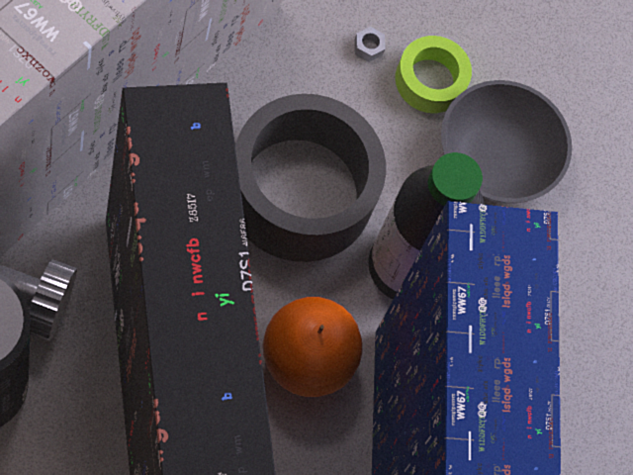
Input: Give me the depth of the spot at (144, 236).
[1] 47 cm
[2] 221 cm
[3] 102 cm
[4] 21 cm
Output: 3
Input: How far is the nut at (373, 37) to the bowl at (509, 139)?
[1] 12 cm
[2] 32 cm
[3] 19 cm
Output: 1
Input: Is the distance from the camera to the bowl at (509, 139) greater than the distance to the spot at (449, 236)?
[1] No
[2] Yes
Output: 2
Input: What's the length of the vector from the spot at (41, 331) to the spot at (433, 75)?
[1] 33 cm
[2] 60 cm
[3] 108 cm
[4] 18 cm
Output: 1
